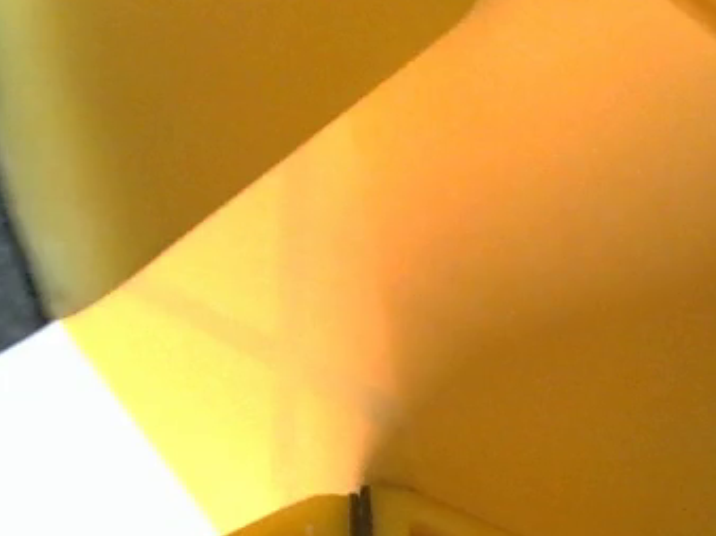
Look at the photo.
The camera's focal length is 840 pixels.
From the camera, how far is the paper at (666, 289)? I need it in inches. Looks like 2.6 in.
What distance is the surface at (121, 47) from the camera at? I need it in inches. I'd say 1.7 in.
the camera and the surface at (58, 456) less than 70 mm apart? No.
